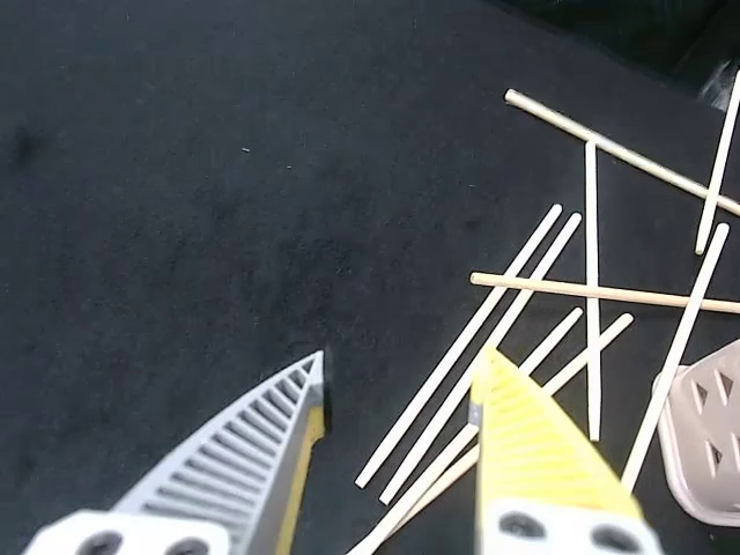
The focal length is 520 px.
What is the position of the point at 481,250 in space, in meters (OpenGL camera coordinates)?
(0.070, 0.011, -0.295)

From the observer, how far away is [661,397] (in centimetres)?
26.1

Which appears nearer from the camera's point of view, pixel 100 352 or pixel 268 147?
pixel 100 352

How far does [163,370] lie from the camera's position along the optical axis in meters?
0.250

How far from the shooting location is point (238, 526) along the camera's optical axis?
76mm

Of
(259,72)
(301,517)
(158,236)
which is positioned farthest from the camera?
(259,72)

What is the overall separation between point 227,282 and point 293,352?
2.02 inches

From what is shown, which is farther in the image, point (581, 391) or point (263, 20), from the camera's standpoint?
point (263, 20)

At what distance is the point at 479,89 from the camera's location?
35.0 cm

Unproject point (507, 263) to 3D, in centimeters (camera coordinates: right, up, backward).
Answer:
(8.3, 0.4, -29.2)

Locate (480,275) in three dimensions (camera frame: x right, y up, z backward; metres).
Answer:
(0.067, -0.003, -0.285)

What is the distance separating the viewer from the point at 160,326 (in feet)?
0.851

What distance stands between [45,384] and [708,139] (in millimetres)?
411

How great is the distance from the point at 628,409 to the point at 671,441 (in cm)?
2.2

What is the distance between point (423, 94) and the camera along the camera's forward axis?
0.345 metres

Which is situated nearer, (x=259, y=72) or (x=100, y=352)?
(x=100, y=352)

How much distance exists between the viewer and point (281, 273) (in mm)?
278

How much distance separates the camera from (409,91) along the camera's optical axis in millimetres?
344

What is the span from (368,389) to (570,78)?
258 millimetres

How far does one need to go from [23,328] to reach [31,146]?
113 millimetres

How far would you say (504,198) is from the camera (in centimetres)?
31.1

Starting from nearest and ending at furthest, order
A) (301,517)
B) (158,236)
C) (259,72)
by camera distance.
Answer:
(301,517) < (158,236) < (259,72)

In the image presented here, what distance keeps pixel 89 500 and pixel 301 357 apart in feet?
0.352
